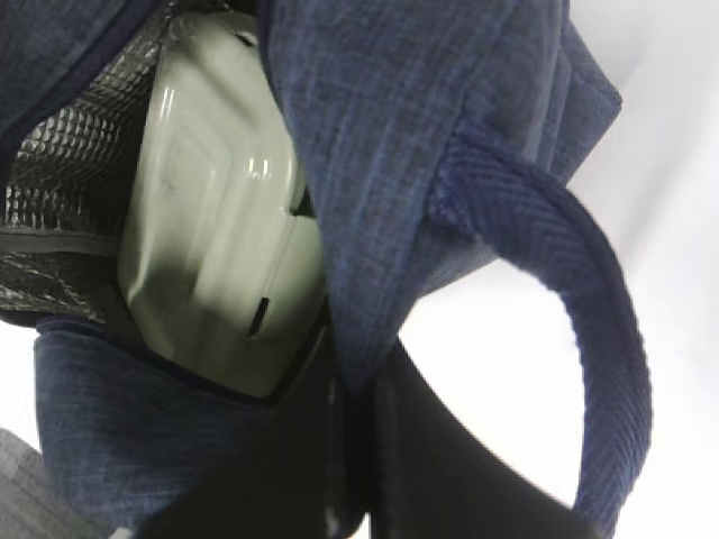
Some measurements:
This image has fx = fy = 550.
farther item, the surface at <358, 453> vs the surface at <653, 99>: surface at <653, 99>
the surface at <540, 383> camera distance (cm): 28.8
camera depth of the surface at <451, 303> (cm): 30.1
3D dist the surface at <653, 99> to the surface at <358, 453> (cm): 25.7
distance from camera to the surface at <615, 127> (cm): 28.1
